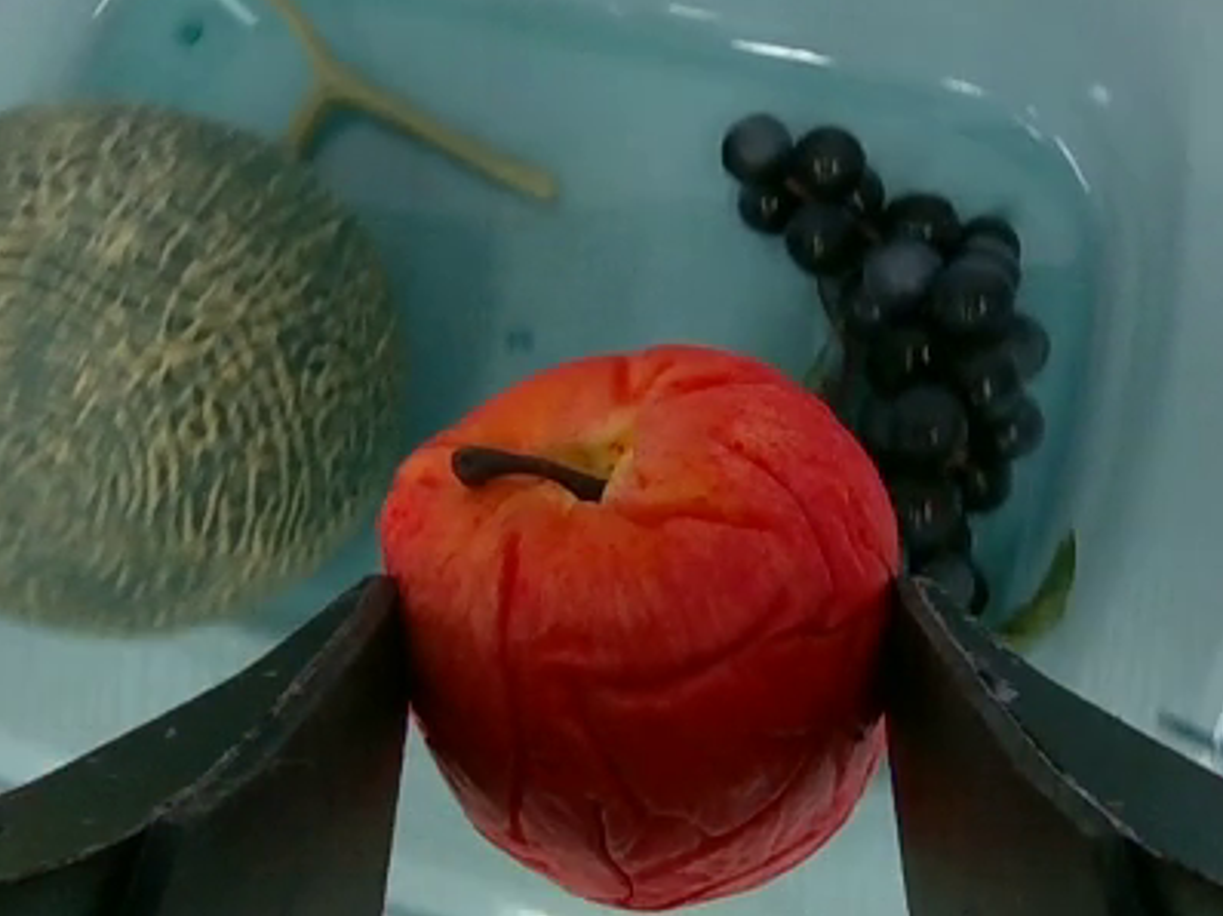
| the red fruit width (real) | 5 centimetres |
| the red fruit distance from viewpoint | 12 centimetres |
